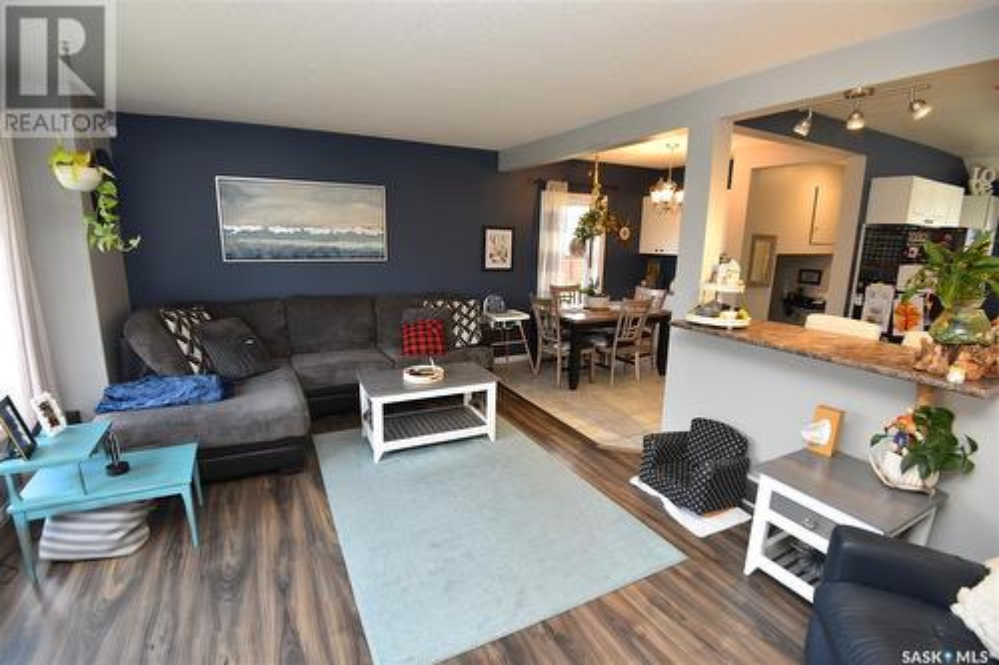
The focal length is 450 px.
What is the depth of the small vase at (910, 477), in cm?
188.2
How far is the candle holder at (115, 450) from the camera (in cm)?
224.8
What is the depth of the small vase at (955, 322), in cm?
171.0
